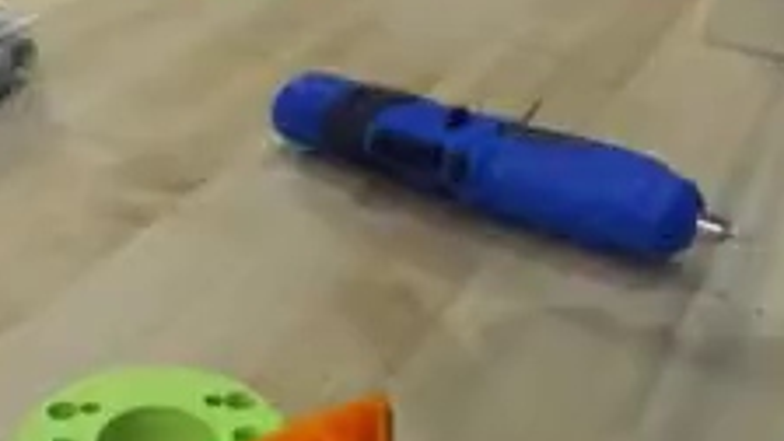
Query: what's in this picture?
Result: a blue and black electric screwdriver lying on a wooden surface, with a bright green round part and an orange piece at the bottom edge.
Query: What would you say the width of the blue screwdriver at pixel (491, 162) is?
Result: 0.044 meters.
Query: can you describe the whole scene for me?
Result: a blue power screwdriver with dark patches and a metal tip lies on a light wooden surface. at the bottom edge there's a lime green disc-like part with holes in it, next to a pointed orange piece. something greyish is just poking in at the upper left, and the image is a bit blurry.
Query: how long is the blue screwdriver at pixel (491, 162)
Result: 0.221 meters.
